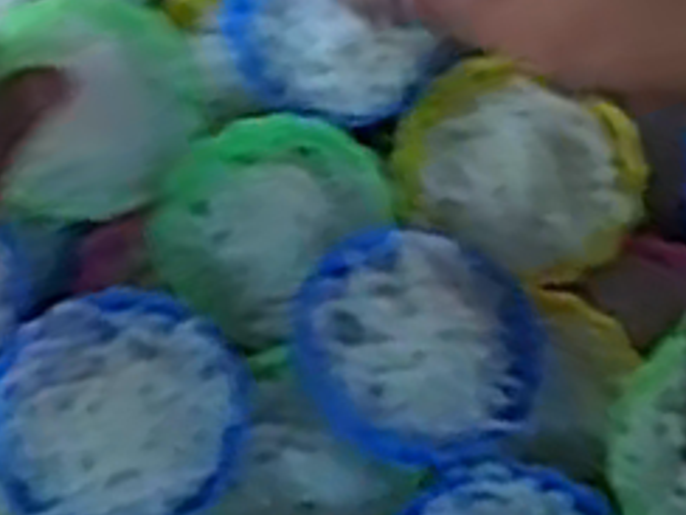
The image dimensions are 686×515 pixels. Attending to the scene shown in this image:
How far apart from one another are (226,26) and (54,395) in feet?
0.379

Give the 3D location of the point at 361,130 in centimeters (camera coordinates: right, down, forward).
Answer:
(0.5, -3.3, 48.1)

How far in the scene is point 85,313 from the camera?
44.8 cm

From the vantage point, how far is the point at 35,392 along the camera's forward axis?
0.437 metres

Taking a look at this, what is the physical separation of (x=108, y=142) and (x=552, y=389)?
0.129 metres

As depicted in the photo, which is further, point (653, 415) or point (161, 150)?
point (161, 150)

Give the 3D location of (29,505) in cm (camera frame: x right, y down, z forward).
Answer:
(-7.3, 5.8, 43.3)

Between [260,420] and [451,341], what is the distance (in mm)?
54

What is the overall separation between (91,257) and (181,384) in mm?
78

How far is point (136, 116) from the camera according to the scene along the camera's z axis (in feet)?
1.553

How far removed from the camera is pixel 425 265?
1.464 feet

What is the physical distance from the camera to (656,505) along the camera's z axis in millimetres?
424

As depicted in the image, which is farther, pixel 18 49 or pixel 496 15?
pixel 18 49

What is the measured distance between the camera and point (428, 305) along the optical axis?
43.4 cm

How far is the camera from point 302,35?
1.596ft

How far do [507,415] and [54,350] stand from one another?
0.109 meters

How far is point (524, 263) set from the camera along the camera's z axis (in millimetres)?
469

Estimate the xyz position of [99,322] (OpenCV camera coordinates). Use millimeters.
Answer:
(-59, 16, 446)

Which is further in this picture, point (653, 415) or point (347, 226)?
point (347, 226)

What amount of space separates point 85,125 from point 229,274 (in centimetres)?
5.3

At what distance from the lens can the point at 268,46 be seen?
48.7 centimetres
